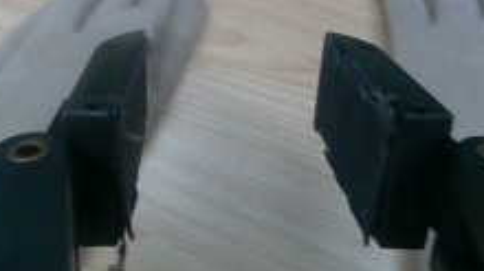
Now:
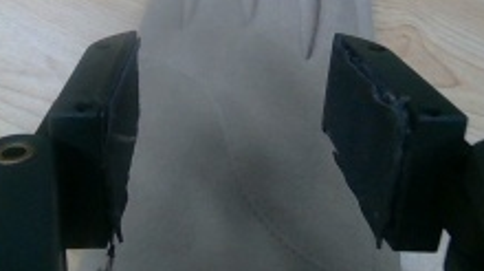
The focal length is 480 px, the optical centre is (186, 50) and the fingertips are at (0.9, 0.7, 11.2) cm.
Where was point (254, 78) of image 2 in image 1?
out of view
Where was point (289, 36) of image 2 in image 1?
out of view
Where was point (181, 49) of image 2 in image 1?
[437, 38]
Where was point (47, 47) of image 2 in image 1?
[305, 49]
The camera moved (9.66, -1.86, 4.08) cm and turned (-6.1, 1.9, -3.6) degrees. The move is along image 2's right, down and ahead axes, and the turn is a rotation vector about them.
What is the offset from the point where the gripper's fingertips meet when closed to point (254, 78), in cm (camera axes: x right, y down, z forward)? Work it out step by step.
In image 1: out of view, so can't triangulate
Depth ≈ 14.8 cm
Right of the camera = (x - centre x) * depth / focal length = (254 - 186) * 14.8 / 480 = 2.1 cm
Down from the camera = (y - centre y) * depth / focal length = (78 - 50) * 14.8 / 480 = 0.9 cm
Offset = (right, down, depth) - fingertips = (2.1, 0.9, 14.8) - (0.9, 0.7, 11.2) = (1.2, 0.2, 3.6) cm
If I closed now, would that point be between the fingertips? no
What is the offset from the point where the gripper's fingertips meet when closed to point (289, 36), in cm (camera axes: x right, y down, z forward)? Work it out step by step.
In image 1: out of view, so can't triangulate
Depth ≈ 15.9 cm
Right of the camera = (x - centre x) * depth / focal length = (289 - 186) * 15.9 / 480 = 3.4 cm
Down from the camera = (y - centre y) * depth / focal length = (36 - 50) * 15.9 / 480 = -0.5 cm
Offset = (right, down, depth) - fingertips = (3.4, -0.5, 15.9) - (0.9, 0.7, 11.2) = (2.5, -1.2, 4.7) cm
If I closed now, would that point be between the fingertips? no
